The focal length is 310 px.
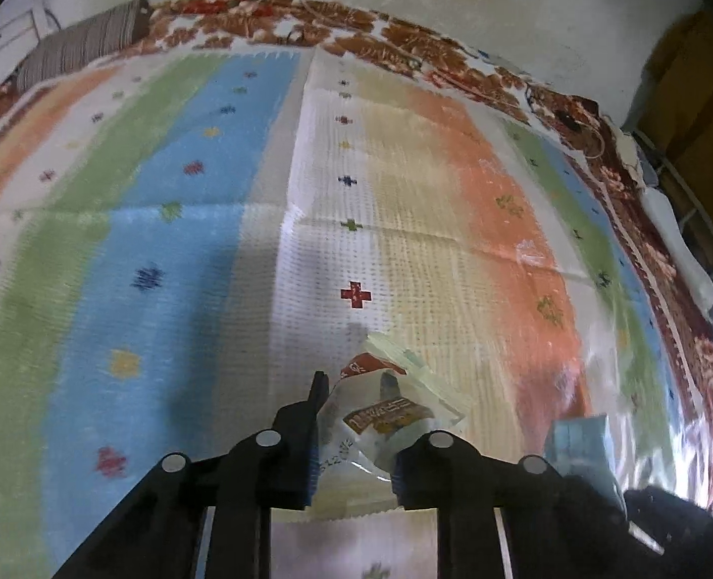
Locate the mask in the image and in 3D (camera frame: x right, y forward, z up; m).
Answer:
[578, 435], at (0.137, 0.138, -0.087)

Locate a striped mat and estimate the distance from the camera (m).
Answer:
[197, 200], 0.212 m

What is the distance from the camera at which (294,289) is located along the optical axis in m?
0.193

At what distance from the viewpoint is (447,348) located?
0.201 metres

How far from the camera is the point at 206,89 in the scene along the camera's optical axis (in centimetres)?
31.1

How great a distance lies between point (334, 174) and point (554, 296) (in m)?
0.243

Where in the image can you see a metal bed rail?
(703, 215)

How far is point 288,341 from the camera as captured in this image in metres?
0.174

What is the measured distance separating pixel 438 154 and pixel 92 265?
36.0cm

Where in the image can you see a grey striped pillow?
(81, 43)

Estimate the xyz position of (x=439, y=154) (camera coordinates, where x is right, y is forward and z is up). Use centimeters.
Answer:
(9.8, 33.6, 16.2)

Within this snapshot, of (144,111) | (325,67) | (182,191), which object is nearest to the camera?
(182,191)

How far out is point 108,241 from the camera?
0.572 ft

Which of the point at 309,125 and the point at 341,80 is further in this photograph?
the point at 341,80

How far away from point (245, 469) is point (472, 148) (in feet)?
1.444

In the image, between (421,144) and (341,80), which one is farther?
(341,80)

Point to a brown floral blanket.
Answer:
(447, 43)

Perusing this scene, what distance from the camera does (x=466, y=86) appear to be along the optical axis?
556 mm

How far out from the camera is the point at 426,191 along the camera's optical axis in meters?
0.286

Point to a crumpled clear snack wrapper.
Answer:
(384, 418)

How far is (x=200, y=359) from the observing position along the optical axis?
0.155m

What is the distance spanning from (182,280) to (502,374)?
22.9 cm

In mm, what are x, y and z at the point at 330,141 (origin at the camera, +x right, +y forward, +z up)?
(-25, 290, 151)
